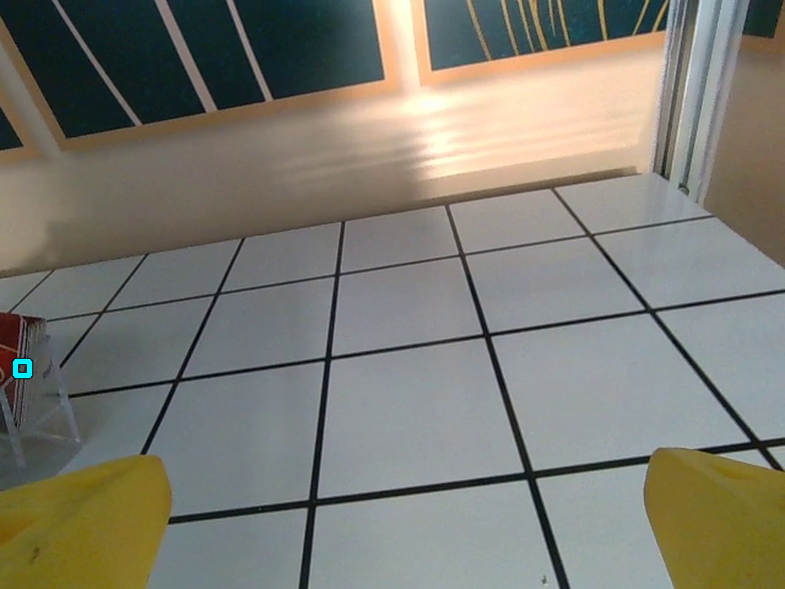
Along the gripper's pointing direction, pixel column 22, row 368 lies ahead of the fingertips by 134 mm.
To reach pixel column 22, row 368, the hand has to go left.
